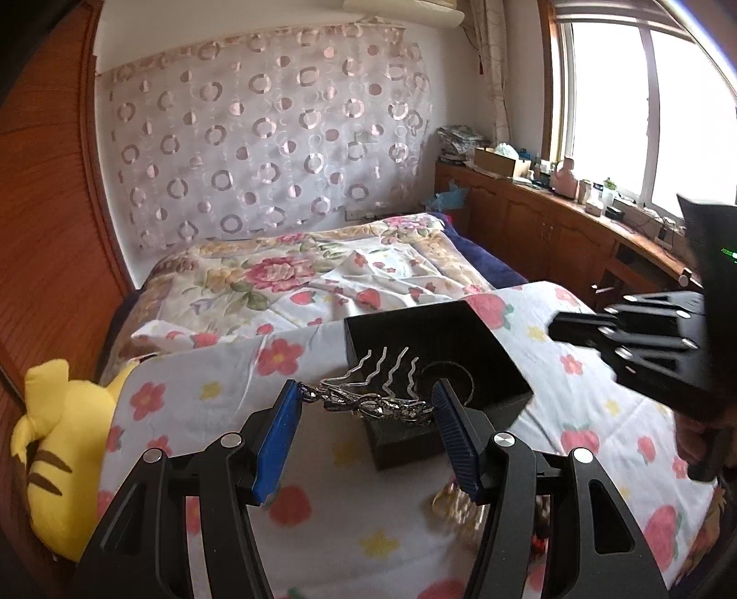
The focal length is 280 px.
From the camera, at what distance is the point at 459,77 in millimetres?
1578

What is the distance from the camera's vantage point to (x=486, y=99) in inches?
61.54

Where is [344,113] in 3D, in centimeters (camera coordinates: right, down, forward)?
(-16.1, -135.8, 157.0)

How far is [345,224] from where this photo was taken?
2081mm

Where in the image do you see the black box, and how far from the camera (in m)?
(438,341), 0.289 m

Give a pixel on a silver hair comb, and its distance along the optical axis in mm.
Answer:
(371, 402), 119 mm

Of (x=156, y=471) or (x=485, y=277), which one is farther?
(x=485, y=277)

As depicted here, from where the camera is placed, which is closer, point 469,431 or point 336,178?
point 469,431

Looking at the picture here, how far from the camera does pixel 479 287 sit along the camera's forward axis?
35.99 inches

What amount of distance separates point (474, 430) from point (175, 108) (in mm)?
2135

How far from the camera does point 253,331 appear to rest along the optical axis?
0.743 metres

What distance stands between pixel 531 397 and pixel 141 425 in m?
0.372

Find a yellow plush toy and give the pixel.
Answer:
[60, 442]

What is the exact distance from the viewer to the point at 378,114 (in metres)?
1.634

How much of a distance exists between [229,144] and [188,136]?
0.303m

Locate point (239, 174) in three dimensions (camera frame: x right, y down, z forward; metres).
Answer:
(-0.856, -0.927, 1.588)

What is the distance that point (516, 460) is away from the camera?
62mm

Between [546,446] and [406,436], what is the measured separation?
14.8 centimetres

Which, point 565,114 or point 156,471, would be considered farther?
point 565,114

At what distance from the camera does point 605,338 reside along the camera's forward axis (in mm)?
129
